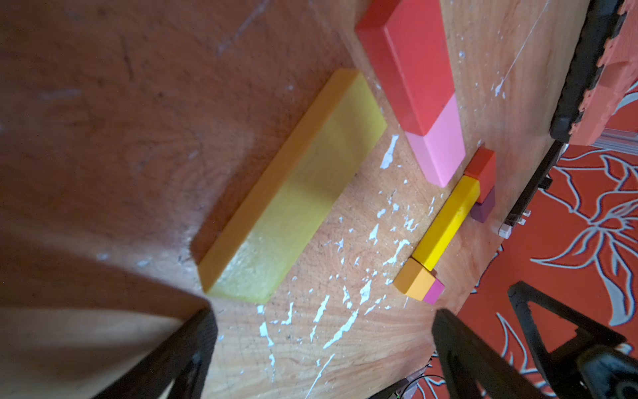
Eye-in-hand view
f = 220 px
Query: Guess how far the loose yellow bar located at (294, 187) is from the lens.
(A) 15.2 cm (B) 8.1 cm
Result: B
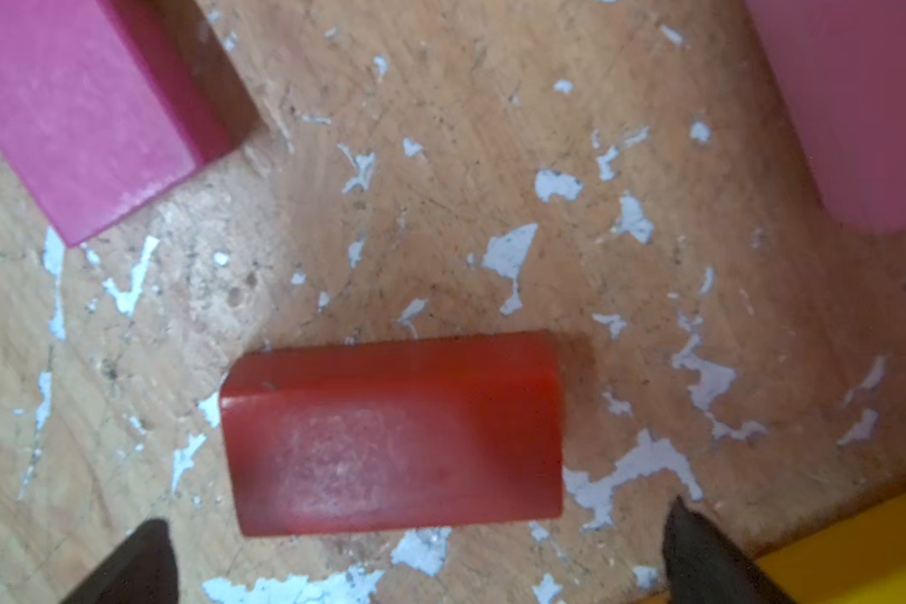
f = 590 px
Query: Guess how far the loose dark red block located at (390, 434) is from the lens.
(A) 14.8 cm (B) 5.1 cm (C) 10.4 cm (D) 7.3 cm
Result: C
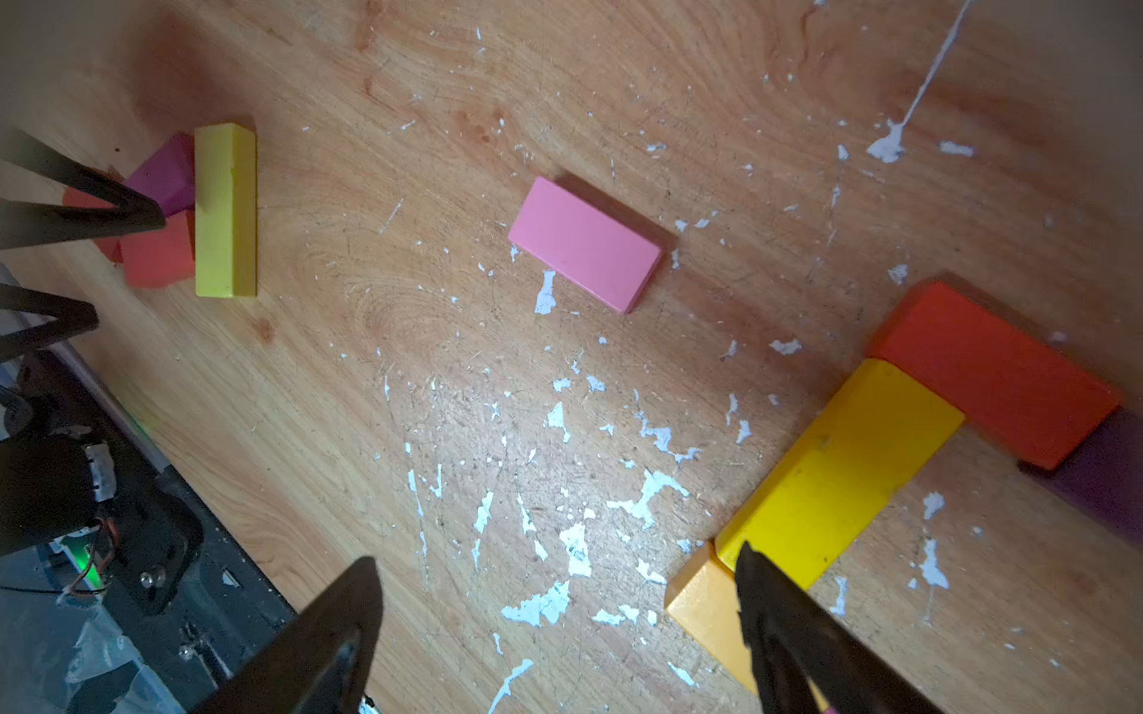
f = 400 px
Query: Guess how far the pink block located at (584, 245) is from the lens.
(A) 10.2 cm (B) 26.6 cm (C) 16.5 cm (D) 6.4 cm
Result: C
